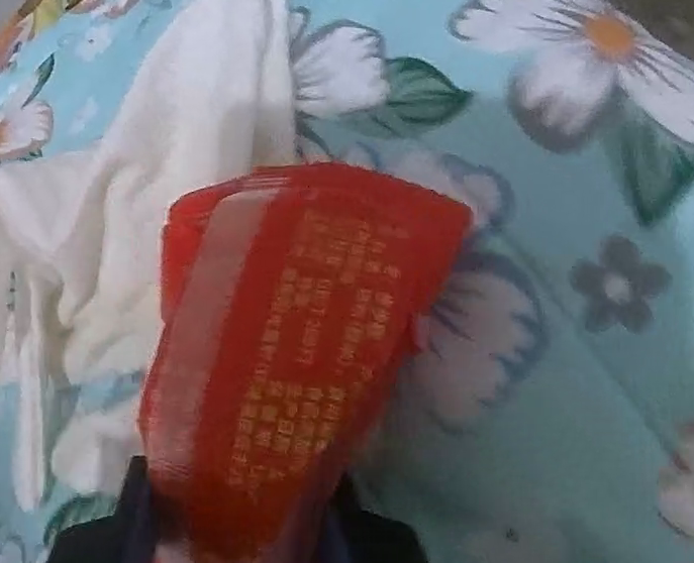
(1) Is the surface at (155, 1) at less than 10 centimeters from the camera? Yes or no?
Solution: No.
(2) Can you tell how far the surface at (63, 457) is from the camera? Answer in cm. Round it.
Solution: 15 centimeters.
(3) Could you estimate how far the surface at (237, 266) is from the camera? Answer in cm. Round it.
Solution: 10 centimeters.
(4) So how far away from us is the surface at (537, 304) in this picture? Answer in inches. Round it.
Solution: 4 inches.
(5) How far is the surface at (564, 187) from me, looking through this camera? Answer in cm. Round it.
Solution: 12 centimeters.
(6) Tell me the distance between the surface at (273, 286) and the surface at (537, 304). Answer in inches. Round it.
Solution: 2 inches.
